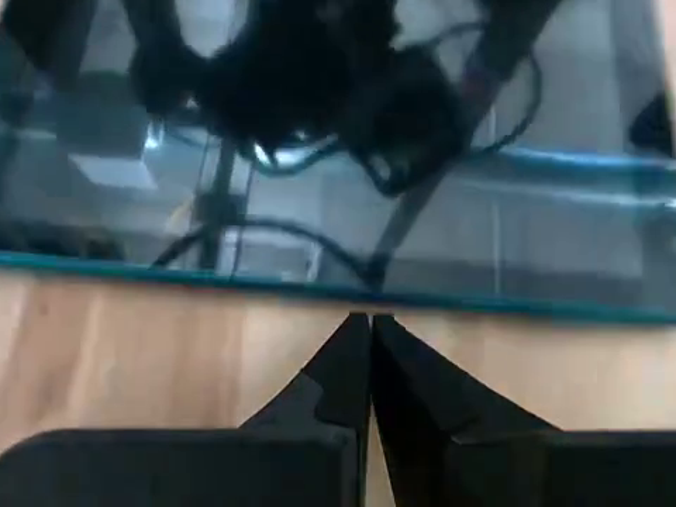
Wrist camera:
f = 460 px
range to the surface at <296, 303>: 11 cm
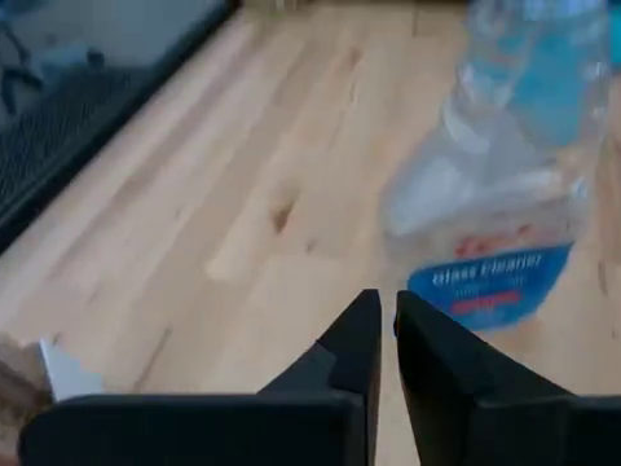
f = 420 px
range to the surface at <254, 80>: 52 cm
